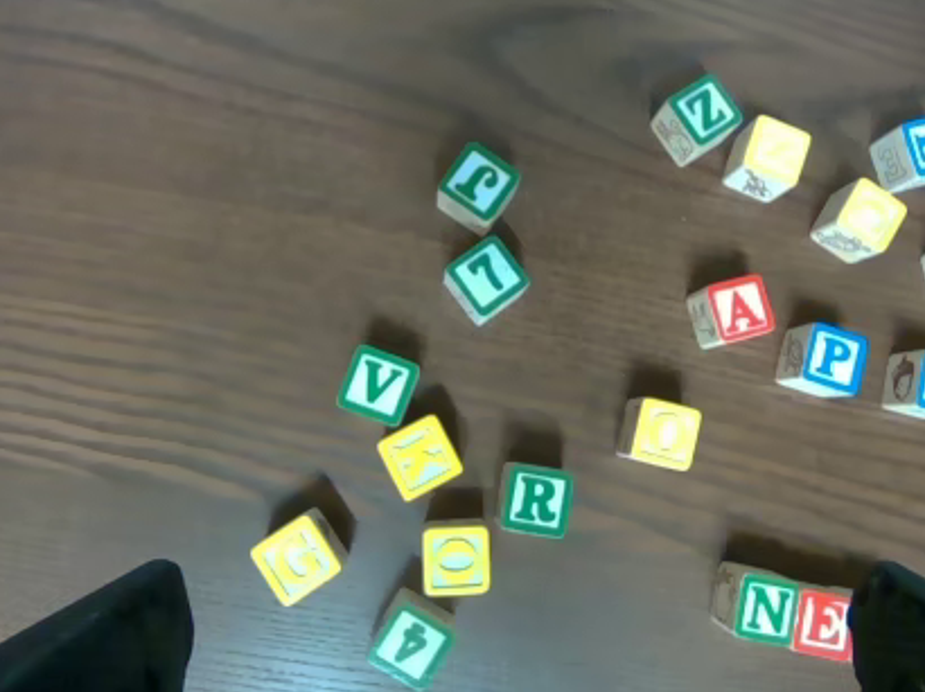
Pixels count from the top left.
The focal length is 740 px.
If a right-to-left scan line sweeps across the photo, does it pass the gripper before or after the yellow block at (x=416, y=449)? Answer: before
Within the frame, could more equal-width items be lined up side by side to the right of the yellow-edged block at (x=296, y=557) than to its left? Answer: yes
